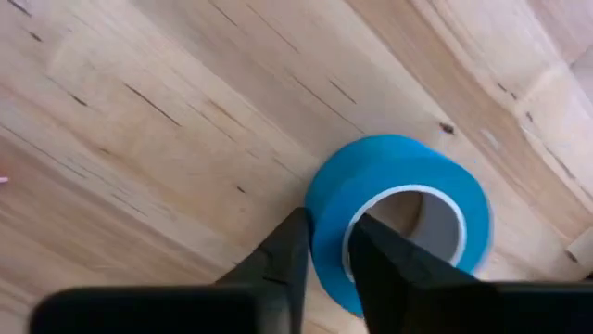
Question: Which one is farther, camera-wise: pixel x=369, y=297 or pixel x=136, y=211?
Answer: That would be pixel x=136, y=211.

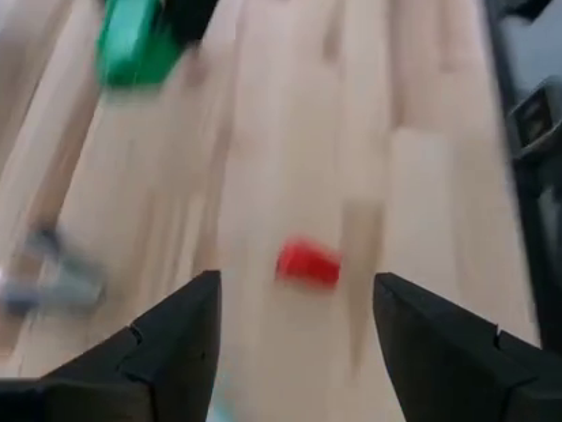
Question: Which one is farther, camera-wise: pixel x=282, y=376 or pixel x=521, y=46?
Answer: That would be pixel x=521, y=46.

